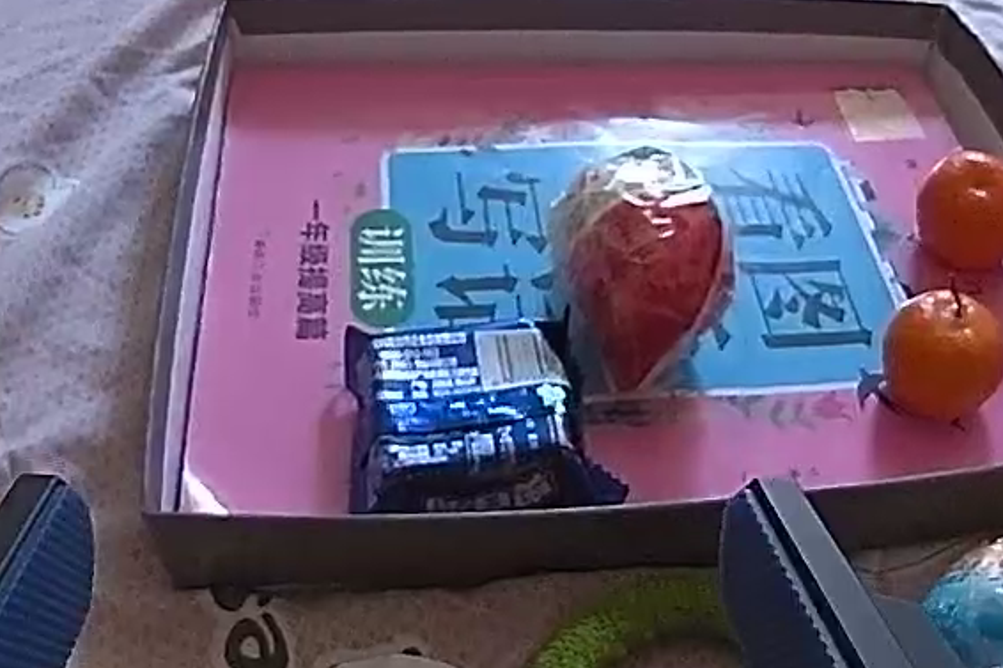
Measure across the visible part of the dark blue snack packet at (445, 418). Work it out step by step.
Real size: about 5.4 cm
Opposite edges: (357, 423), (576, 413)
Size in the image = sqrt((576 - 357)^2 + (423 - 413)^2) = 219 px
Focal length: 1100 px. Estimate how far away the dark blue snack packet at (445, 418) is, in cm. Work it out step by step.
Depth = focal length * real size / size in the image = 1100 * 5.4 / 219 = 27.1 cm
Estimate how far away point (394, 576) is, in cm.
25.5
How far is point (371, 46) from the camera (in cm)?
41.3
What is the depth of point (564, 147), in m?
0.383
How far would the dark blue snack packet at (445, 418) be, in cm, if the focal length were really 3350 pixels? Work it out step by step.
Depth = focal length * real size / size in the image = 3350 * 5.4 / 219 = 82.6 cm
